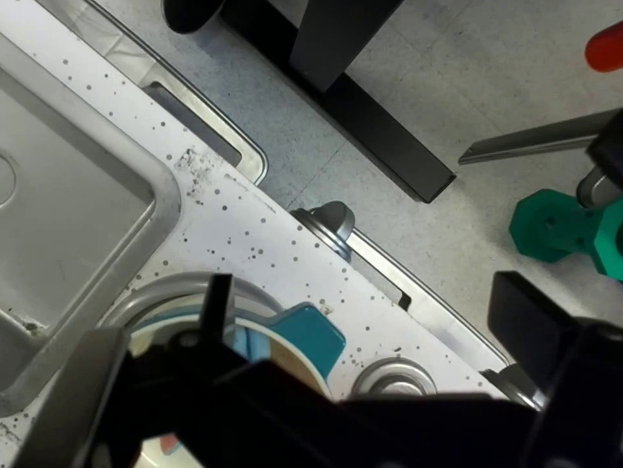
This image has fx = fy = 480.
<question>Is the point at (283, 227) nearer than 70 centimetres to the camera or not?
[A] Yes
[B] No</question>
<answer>[A] Yes</answer>
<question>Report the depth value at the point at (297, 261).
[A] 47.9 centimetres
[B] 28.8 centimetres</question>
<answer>[B] 28.8 centimetres</answer>
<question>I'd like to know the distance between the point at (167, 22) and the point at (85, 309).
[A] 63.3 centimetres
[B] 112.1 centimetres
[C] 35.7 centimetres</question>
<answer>[A] 63.3 centimetres</answer>
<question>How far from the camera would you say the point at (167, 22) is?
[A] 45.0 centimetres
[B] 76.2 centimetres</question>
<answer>[B] 76.2 centimetres</answer>
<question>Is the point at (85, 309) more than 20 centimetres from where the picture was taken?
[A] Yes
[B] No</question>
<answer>[A] Yes</answer>
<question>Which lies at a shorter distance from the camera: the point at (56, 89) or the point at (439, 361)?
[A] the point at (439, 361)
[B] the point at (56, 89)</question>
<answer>[B] the point at (56, 89)</answer>
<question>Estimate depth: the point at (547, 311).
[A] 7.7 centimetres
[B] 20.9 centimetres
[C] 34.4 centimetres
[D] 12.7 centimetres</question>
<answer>[D] 12.7 centimetres</answer>
